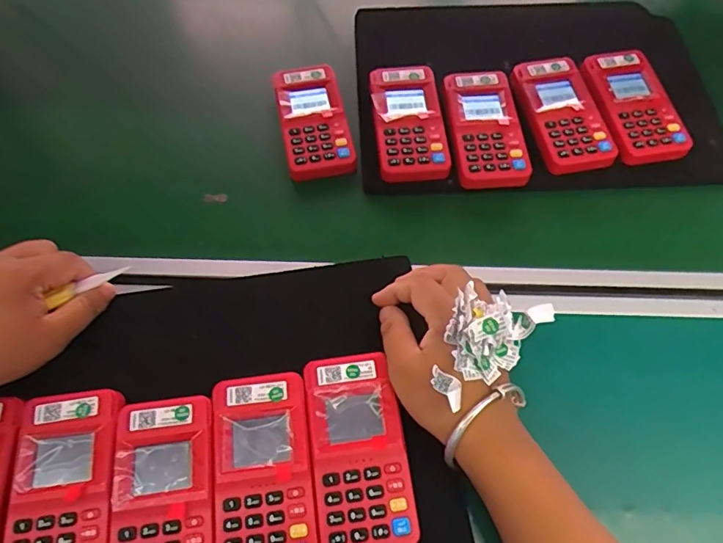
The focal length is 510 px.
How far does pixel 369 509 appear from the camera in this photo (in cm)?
31.2

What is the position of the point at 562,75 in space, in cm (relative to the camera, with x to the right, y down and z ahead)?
(19.2, -18.7, 48.6)

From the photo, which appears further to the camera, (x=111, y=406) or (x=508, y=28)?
(x=508, y=28)

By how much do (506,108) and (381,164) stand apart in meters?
0.130

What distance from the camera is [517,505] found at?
0.303m

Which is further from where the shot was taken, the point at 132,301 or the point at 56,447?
the point at 132,301

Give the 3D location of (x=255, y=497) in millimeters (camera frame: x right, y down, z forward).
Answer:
(-65, 139, 313)

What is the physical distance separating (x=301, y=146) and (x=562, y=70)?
0.259m

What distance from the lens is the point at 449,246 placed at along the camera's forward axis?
483 millimetres

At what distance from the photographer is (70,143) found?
658mm

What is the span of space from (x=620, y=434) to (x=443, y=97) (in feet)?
1.037

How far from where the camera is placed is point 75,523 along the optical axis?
0.307 m

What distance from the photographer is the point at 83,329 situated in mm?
369

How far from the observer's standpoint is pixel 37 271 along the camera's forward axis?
1.131 ft

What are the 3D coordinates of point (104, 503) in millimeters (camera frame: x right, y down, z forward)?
(-157, 142, 311)

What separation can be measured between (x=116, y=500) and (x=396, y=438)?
0.176m

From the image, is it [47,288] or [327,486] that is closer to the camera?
[327,486]

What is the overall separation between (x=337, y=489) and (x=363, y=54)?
1.352 feet

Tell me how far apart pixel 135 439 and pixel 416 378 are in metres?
0.184

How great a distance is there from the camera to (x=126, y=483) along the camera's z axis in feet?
1.031

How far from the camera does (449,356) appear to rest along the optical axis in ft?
1.019

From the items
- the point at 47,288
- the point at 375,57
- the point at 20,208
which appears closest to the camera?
the point at 47,288

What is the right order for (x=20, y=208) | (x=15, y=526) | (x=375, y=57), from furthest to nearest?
(x=20, y=208) → (x=375, y=57) → (x=15, y=526)
